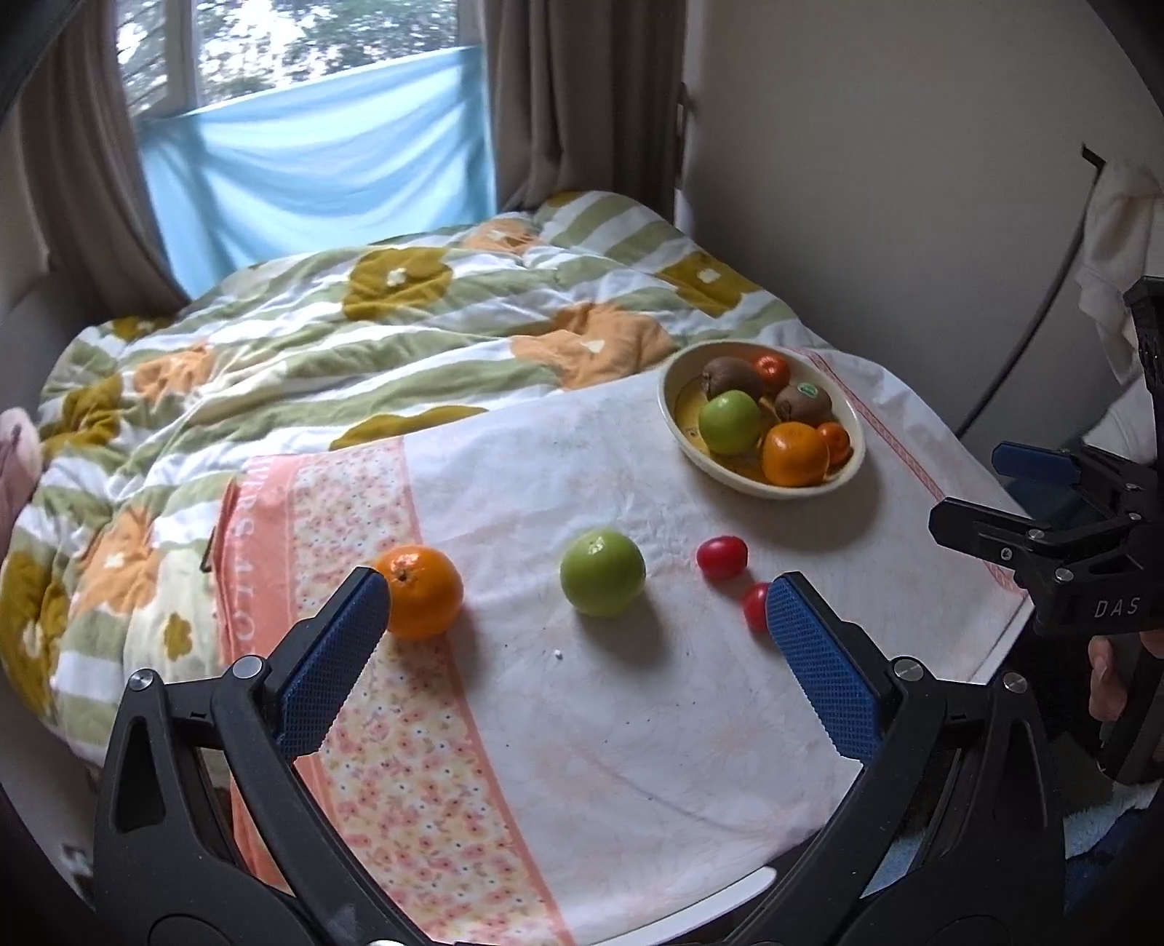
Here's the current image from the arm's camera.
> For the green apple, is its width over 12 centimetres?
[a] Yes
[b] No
b
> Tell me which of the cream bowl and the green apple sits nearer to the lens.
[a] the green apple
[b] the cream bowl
a
